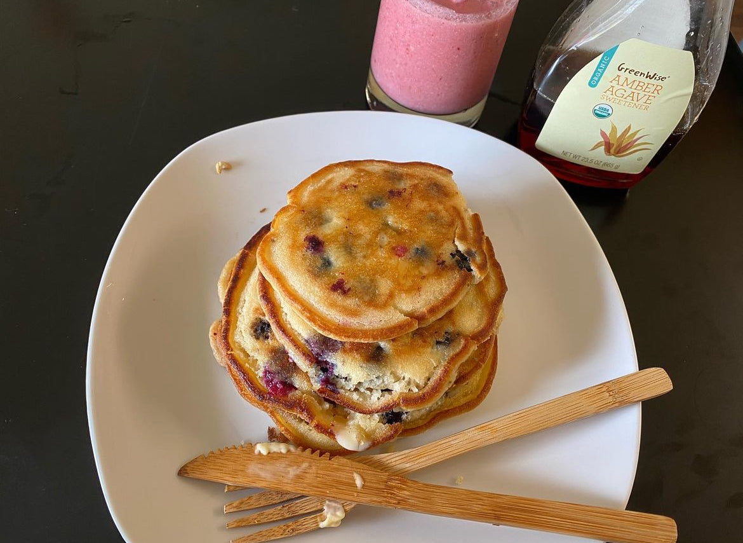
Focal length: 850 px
**Question:** Estimate depth: the bamboo utensil at [455, 446]. Use a full sentence.
**Answer:** The estimated depth of the bamboo utensil at [455, 446] from the camera is 35.5 cm.

**Question:** How far do you reckon the wooden knife at [420, 496] is from the bamboo utensil at [455, 446]? Use a full sentence.
**Answer:** The segment joining the wooden knife at [420, 496] and the bamboo utensil at [455, 446] has a length of 2.6 cm.

**Question:** Planning a pinch grasp: is the pancake at [277, 367] narrower than the 8 cm finger gap? Reply YES or NO.
**Answer:** NO

**Question:** Do you know how wide the stack of pancake at [362, 308] is? Use a full sentence.
**Answer:** To fit around the stack of pancake at [362, 308], the fingers should spread 12.1 cm.

**Question:** Which thing is bigger actually, the bottle label or the bamboo utensil at [455, 446]? Use a full sentence.
**Answer:** Measured along its longest side, the larger of the bottle label and the bamboo utensil at [455, 446] is the bamboo utensil.

**Question:** What's the distance between the pancake at [277, 367] and the stack of pancake at [362, 308]? Use a full sentence.
**Answer:** distance from the pancake at [277, 367] to the stack of pancake at [362, 308] is roughly 4.6 cm

**Question:** How long is the wooden knife in reality? Tell me briefly.
**Answer:** Along its longest axis, the wooden knife measures 19.9 cm.

